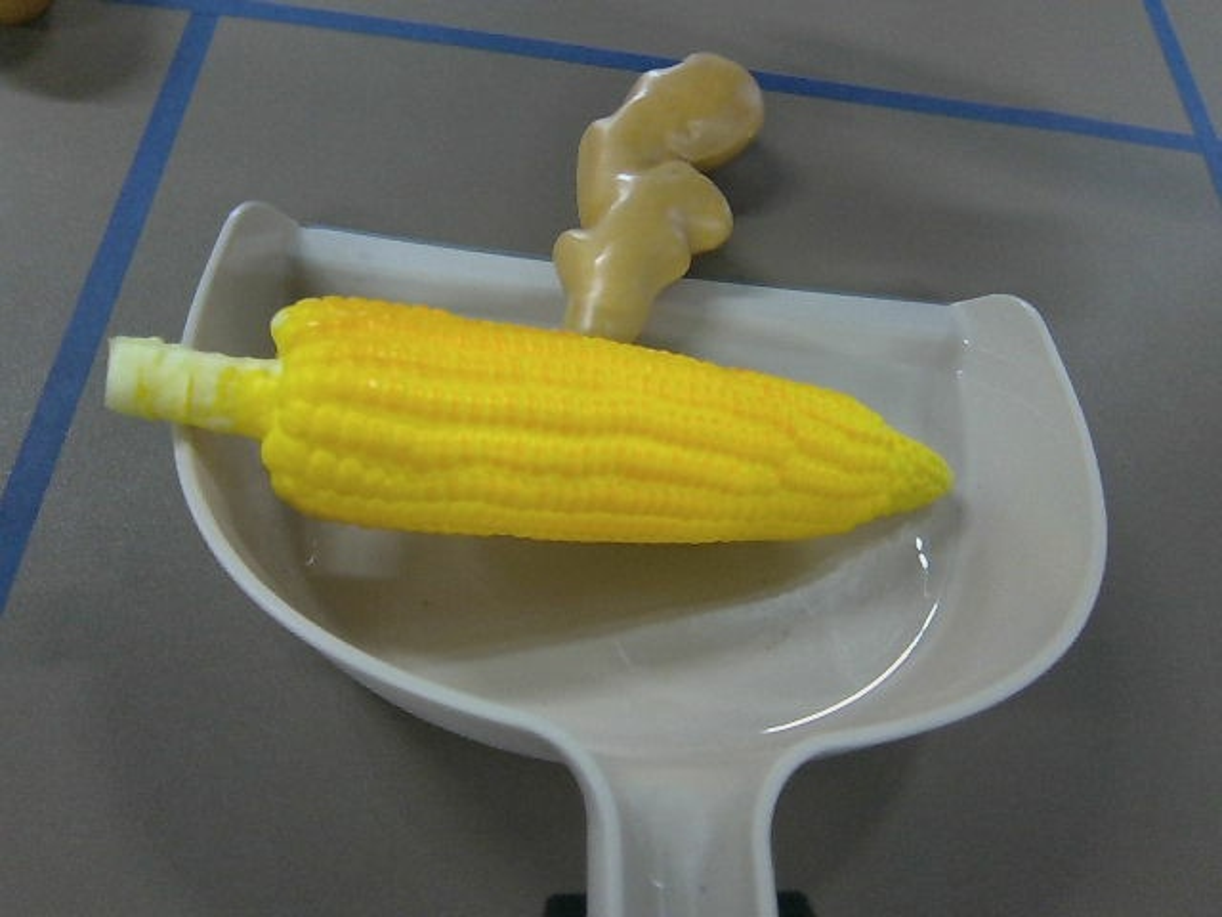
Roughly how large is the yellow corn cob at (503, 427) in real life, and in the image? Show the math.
Physical size ≈ 20.6 cm
Endpoints: (108, 384), (949, 477)
Apparent size = √((949 − 108)² + (477 − 384)²) = 846 px
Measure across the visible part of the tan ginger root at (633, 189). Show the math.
Physical size ≈ 5.1 cm
Endpoints: (577, 173), (731, 217)
Apparent size = √((731 − 577)² + (217 − 173)²) = 160 px
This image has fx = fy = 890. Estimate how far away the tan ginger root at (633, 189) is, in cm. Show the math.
Depth = focal length × physical size ÷ apparent size = 890 × 5.1 ÷ 160 = 28.4 cm
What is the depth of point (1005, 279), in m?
0.31
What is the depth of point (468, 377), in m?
0.18
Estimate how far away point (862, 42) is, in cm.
36.0
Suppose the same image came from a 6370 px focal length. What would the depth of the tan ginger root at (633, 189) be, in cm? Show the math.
Depth = focal length × physical size ÷ apparent size = 6370 × 5.1 ÷ 160 = 203.0 cm
